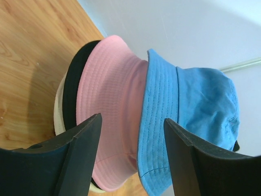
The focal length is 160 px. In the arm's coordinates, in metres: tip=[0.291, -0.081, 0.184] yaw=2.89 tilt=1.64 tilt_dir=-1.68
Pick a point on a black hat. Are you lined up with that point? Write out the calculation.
Black hat: pixel (73, 88)
Spot straight below the gripper: (3, 154)
Error right in the picture ≈ -0.016 m (measured parallel to the ground, though from here the point appears right of the landing spot)
Error up in the picture ≈ 0.070 m
Picture right, in the arm's axes = (cos(yaw), sin(yaw)) = (cos(2.89), sin(2.89)) = (-0.969, 0.249)
Picture up, in the arm's axes = (-sin(yaw), cos(yaw)) = (-0.249, -0.969)
Move = error right × picture right + error up × picture up = -0.016 × (-0.969, 0.249) + 0.070 × (-0.249, -0.969) = (-0.002, -0.072) m
Goal = tip + move = (0.291, -0.081) + (-0.002, -0.072) = (0.289, -0.153) m
Length of the move = √((-0.002)² + (-0.072)²) = 0.072 m
Lined up (within 0.02 m)? 0.072 ≥ 0.02, so no
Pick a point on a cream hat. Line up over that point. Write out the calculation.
Cream hat: pixel (58, 109)
Spot straight below the gripper: (3, 154)
Error right in the picture ≈ -0.007 m (measured parallel to the ground, though from here the point appears right of the landing spot)
Error up in the picture ≈ 0.046 m
Picture right, in the arm's axes = (cos(yaw), sin(yaw)) = (cos(2.89), sin(2.89)) = (-0.969, 0.249)
Picture up, in the arm's axes = (-sin(yaw), cos(yaw)) = (-0.249, -0.969)
Move = error right × picture right + error up × picture up = -0.007 × (-0.969, 0.249) + 0.046 × (-0.249, -0.969) = (-0.005, -0.046) m
Goal = tip + move = (0.291, -0.081) + (-0.005, -0.046) = (0.286, -0.127) m
Length of the move = √((-0.005)² + (-0.046)²) = 0.046 m
Already lined up (within 0.02 m)? 0.046 ≥ 0.02, so no
